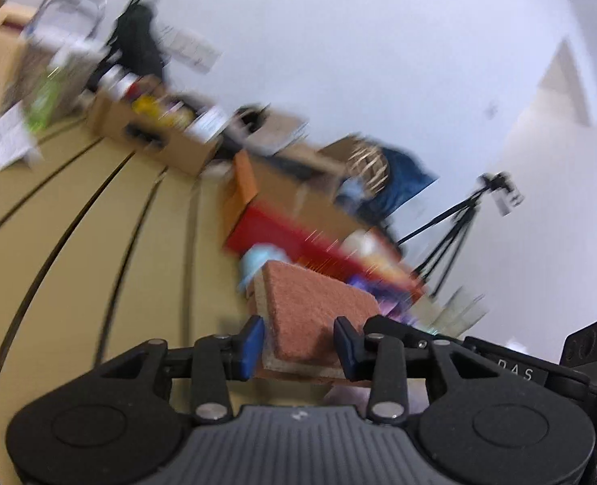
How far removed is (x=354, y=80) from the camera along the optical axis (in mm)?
1014

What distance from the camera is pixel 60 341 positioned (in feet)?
0.420

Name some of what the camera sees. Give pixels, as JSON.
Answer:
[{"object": "sponge", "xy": [316, 305]}]

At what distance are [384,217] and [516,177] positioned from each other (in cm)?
134.4

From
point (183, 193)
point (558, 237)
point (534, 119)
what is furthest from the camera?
point (534, 119)

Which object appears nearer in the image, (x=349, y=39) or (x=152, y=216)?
(x=152, y=216)

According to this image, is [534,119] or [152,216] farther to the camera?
[534,119]

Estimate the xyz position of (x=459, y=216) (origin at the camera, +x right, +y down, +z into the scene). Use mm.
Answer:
(703, -117, 1176)

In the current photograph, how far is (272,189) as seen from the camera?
1.805 feet

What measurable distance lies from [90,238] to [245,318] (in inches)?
6.17

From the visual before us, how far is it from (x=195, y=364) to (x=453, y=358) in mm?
82

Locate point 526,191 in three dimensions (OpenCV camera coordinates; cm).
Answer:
(169.1, -39.1, 174.8)

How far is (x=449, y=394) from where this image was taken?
0.196 feet

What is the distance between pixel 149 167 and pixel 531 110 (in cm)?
271.2

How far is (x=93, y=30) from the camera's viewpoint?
633mm

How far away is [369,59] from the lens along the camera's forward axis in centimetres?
97.8

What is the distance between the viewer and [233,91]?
3.059ft

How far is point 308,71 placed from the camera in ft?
3.144
